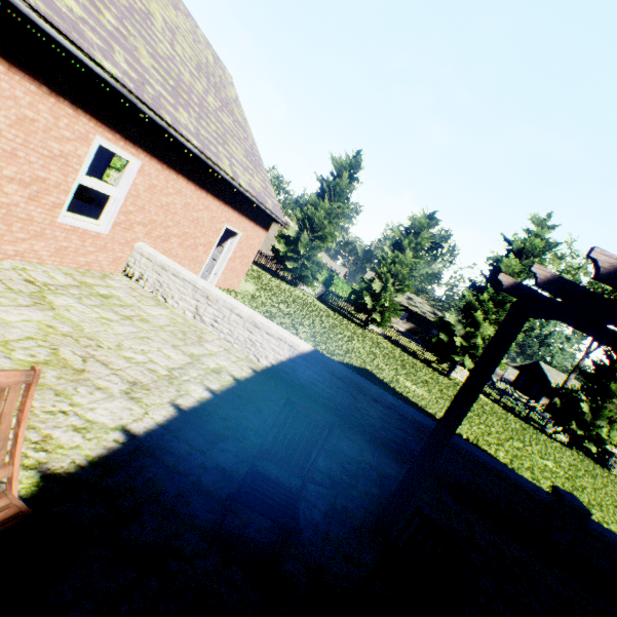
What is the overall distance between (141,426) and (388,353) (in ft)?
56.2

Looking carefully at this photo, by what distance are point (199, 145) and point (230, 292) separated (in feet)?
18.6

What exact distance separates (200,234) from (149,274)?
248 cm

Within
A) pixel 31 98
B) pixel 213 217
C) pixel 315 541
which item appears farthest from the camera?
pixel 213 217

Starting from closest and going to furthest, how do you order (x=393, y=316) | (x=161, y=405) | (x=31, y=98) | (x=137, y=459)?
(x=137, y=459)
(x=161, y=405)
(x=31, y=98)
(x=393, y=316)

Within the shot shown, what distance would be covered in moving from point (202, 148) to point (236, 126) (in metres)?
5.02

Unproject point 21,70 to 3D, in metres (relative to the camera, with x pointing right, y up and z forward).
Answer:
(-3.67, 3.05, 4.20)

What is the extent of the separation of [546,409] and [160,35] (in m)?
30.5

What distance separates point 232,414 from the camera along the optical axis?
449 centimetres

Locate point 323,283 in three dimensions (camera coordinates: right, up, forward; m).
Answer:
(1.44, 2.31, 30.37)

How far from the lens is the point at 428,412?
35.6 ft

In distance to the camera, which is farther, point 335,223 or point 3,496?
point 335,223

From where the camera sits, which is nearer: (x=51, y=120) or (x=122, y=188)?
(x=51, y=120)

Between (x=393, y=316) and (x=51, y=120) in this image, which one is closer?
(x=51, y=120)

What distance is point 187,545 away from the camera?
250 centimetres

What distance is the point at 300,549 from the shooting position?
9.84 feet

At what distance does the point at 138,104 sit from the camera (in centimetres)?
530

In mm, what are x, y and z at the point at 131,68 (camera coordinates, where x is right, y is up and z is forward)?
(-2998, 4088, 5568)

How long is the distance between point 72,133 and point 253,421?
17.1 ft

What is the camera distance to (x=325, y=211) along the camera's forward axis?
84.6 feet

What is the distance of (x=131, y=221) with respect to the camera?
7017 mm

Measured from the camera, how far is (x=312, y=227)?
27.1 metres

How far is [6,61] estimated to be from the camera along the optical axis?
404 cm
